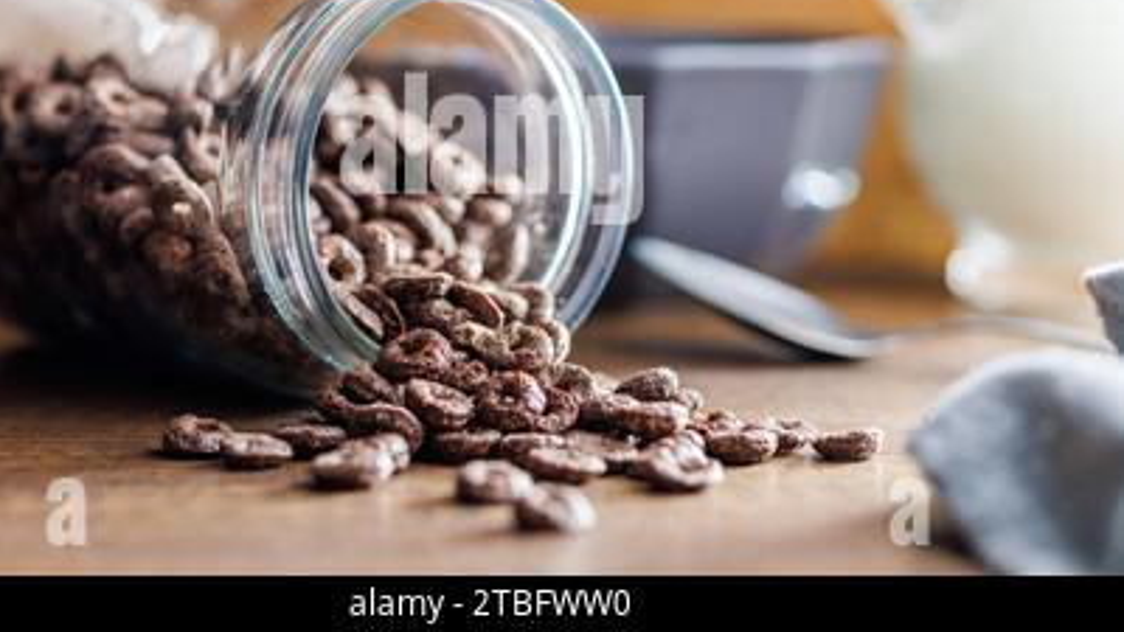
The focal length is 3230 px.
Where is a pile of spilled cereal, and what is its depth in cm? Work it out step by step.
Pixel: (479, 366)
Edge pixels: (316, 242), (866, 456)
Apparent size = √((866 − 316)² + (456 − 242)²) = 590 px
Physical size ≈ 11.6 cm
Depth = focal length × physical size ÷ apparent size = 3230 × 11.6 ÷ 590 = 63.5 cm
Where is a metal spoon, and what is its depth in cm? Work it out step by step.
Pixel: (810, 310)
Edge pixels: (636, 259), (1102, 349)
Apparent size = √((1102 − 636)² + (349 − 259)²) = 475 px
Physical size ≈ 11.1 cm
Depth = focal length × physical size ÷ apparent size = 3230 × 11.1 ÷ 475 = 75.5 cm
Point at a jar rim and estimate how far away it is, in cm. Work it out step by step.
Pixel: (318, 74)
Edge pixels: (243, 181), (616, 82)
Apparent size = √((616 − 243)² + (181 − 82)²) = 386 px
Physical size ≈ 7.6 cm
Depth = focal length × physical size ÷ apparent size = 3230 × 7.6 ÷ 386 = 63.6 cm
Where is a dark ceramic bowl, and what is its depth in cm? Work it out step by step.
Pixel: (746, 139)
Edge pixels: (611, 287), (889, 63)
Apparent size = √((889 − 611)² + (287 − 63)²) = 357 px
Physical size ≈ 8.8 cm
Depth = focal length × physical size ÷ apparent size = 3230 × 8.8 ÷ 357 = 79.6 cm
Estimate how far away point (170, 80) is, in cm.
67.5
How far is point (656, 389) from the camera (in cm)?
64.9
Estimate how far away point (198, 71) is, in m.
0.67
